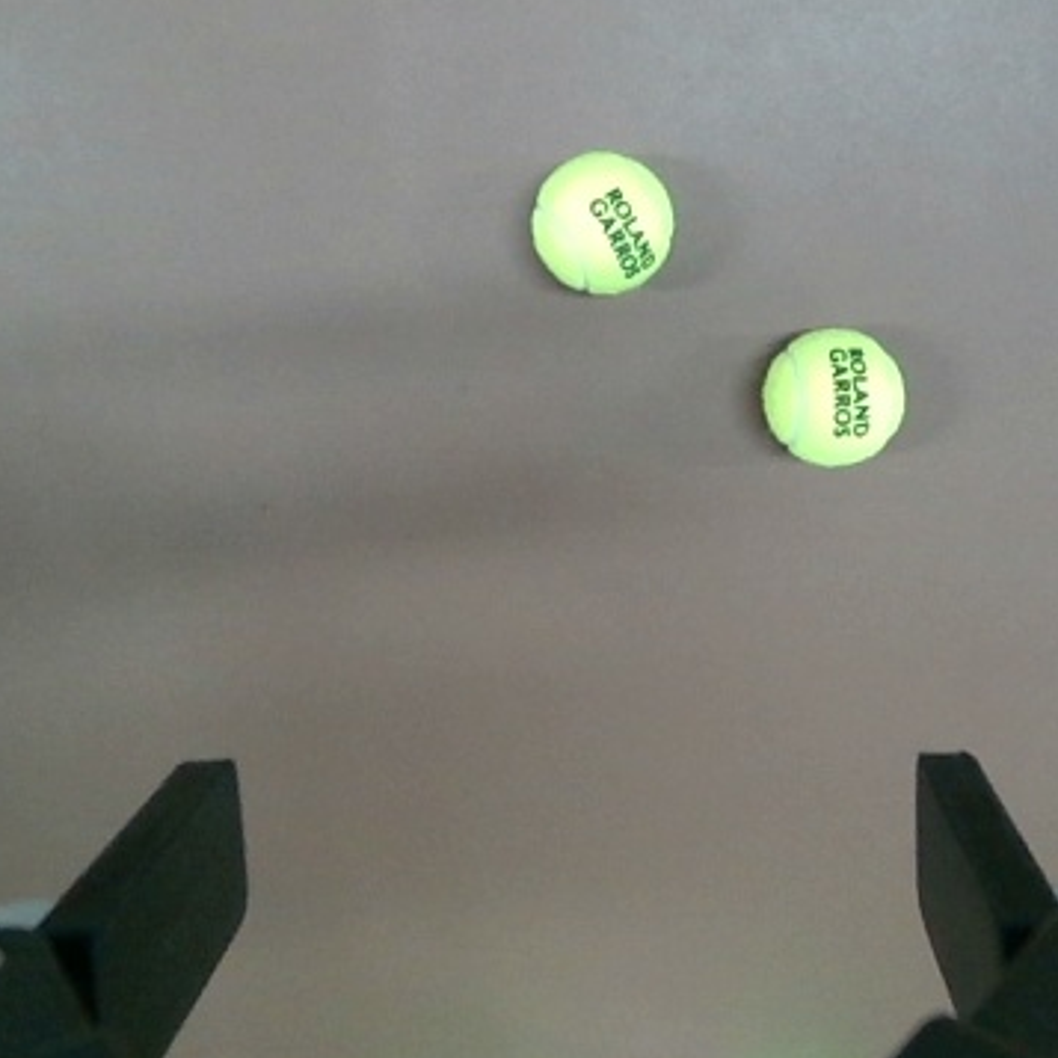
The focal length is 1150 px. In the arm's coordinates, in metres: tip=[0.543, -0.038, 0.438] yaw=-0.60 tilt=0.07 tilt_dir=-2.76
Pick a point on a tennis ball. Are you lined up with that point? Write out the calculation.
Tennis ball: pixel (606, 214)
Going straight down, the gripper lands at: (658, 328)
Offset right in the image ≈ -0.022 m
Offset up in the image ≈ 0.062 m
Image right, in the arm's axes = (cos(yaw), sin(yaw)) = (cos(-0.60), sin(-0.60)) = (0.825, -0.565)
Image up, in the arm's axes = (-sin(yaw), cos(yaw)) = (0.565, 0.825)
Move = offset right · image right + offset up · image up = -0.022 · (0.825, -0.565) + 0.062 · (0.565, 0.825) = (0.017, 0.064) m
New position = tip + move = (0.543, -0.038) + (0.017, 0.064) = (0.560, 0.026) m
Distance to move = √(0.017² + 0.064²) = 0.066 m
Lined up (within 0.02 m)? 0.066 ≥ 0.02, so no
